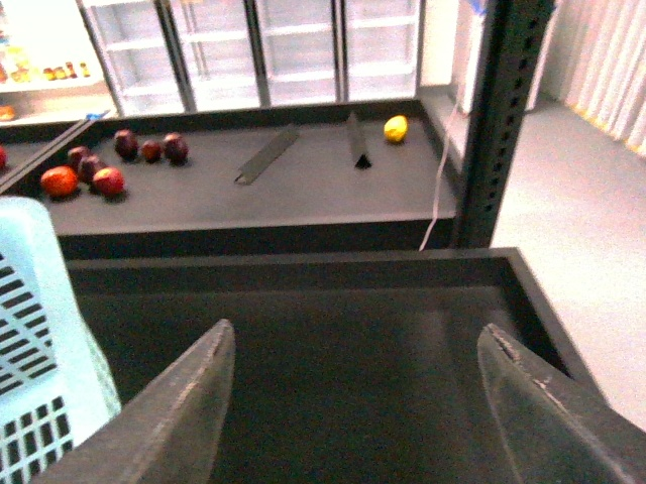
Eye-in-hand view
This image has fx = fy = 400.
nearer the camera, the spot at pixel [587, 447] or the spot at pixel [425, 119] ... the spot at pixel [587, 447]
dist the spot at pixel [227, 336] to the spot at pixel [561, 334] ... 57.4 centimetres
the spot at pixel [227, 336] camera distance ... 9.1 centimetres
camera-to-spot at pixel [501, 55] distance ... 53.2 centimetres
